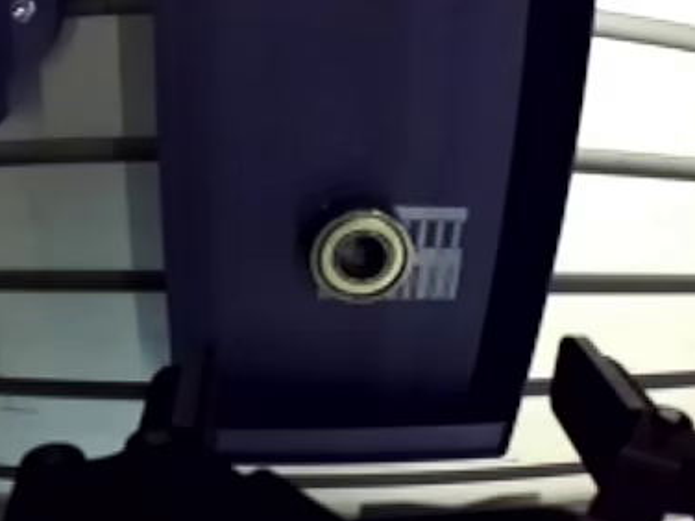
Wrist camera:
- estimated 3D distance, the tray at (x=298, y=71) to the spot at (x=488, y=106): 6.3 cm
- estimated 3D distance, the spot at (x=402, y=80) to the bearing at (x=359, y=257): 6.2 cm
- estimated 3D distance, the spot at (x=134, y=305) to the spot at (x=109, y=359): 2.7 cm
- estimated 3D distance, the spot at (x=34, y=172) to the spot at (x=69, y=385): 9.4 cm
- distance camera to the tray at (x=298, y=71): 21.4 cm
